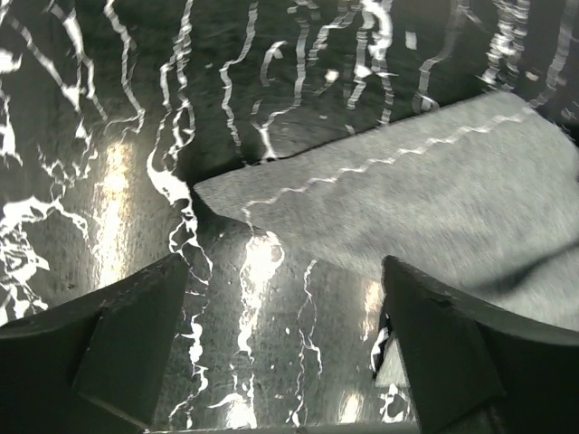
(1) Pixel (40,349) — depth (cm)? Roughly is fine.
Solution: 6 centimetres
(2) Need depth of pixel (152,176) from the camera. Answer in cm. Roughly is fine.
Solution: 21 centimetres
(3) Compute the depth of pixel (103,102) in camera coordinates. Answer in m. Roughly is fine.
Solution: 0.20 metres
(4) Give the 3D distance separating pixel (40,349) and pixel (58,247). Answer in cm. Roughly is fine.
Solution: 17 centimetres
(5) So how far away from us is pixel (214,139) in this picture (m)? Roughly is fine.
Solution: 0.21 metres
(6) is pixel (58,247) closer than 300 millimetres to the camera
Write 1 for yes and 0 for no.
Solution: 1
